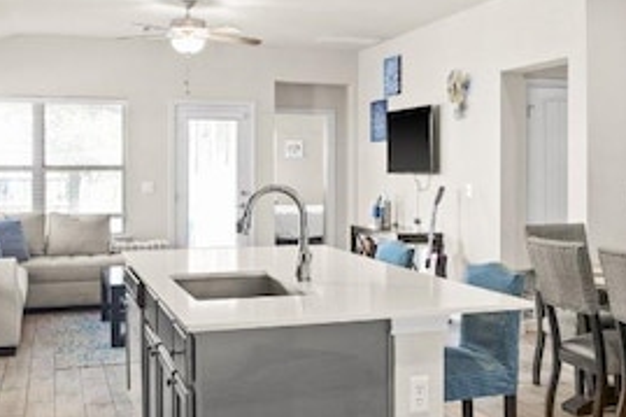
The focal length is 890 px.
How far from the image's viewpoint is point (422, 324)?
2758 mm

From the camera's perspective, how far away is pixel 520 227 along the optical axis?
7.03 m

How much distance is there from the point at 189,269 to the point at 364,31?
5308mm

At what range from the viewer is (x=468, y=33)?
741 cm

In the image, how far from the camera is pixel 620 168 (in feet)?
19.3

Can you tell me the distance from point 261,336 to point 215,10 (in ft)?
18.3

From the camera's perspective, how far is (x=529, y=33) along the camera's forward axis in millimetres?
6500

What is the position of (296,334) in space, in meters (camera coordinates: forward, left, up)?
(2.65, 0.04, -0.37)

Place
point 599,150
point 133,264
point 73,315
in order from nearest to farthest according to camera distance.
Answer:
point 133,264 → point 599,150 → point 73,315

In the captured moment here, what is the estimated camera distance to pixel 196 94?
9.65 metres

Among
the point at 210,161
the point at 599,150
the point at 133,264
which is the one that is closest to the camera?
the point at 133,264

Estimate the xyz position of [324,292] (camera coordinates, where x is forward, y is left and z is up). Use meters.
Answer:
(3.12, -0.04, -0.29)

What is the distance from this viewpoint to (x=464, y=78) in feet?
24.4

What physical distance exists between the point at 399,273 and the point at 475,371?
1.82ft

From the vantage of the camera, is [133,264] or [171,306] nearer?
[171,306]

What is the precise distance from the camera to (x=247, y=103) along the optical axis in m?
9.77

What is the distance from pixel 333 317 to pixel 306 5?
5.18 metres

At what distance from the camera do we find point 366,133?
9.87m

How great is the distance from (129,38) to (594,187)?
5349 mm

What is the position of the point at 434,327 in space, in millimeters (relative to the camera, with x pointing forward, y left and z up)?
(2778, -383, -372)

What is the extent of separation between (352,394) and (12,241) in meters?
6.34

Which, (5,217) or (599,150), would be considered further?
(5,217)

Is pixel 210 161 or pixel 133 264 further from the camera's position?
pixel 210 161
